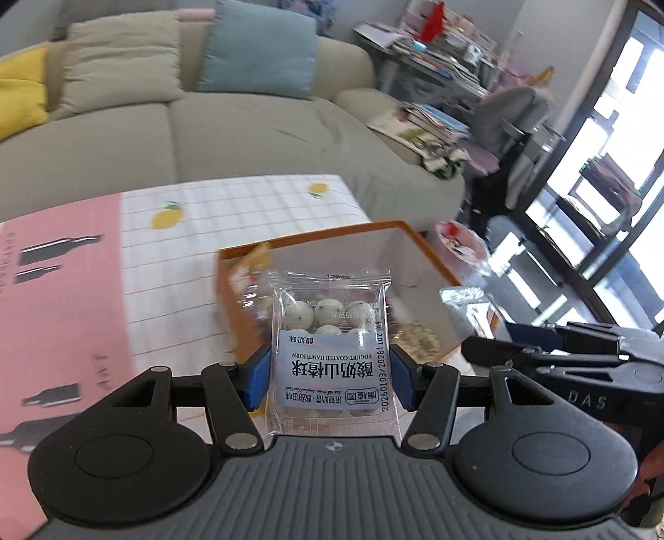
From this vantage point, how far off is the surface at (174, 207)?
about 0.490m
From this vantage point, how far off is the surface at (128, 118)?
about 0.629m
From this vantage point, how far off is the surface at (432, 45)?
about 1.263m
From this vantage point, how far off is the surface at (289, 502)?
about 0.044m
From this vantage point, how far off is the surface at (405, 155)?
about 0.980m
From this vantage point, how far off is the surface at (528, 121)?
about 1.009m
